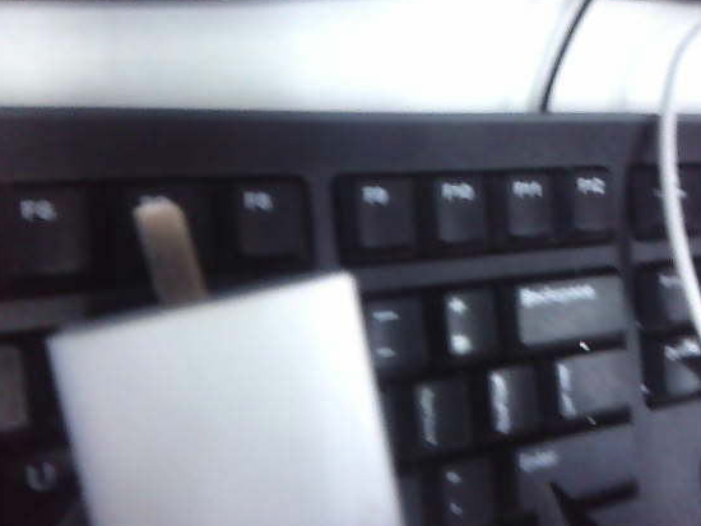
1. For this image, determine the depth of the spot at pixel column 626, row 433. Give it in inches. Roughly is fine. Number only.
6
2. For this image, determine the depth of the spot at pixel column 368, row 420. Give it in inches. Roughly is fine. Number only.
3
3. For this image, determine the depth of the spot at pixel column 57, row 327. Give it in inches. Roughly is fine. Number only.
4
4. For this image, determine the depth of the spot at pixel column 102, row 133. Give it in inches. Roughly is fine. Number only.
4
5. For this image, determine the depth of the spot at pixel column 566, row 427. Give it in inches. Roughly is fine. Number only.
6
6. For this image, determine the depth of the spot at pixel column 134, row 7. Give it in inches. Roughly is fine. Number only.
5
